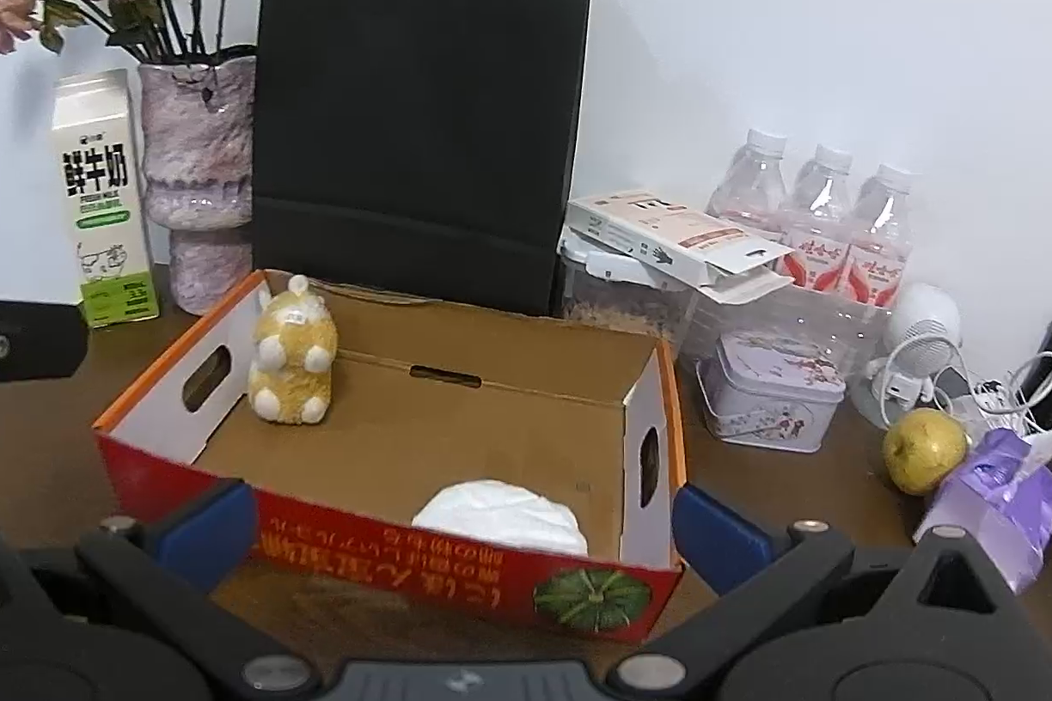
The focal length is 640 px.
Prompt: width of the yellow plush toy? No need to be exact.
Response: I'd put it at 53 mm.

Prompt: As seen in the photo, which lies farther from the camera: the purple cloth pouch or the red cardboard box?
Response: The red cardboard box is further away.

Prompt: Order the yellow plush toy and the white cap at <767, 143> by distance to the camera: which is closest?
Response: The yellow plush toy is the nearer one.

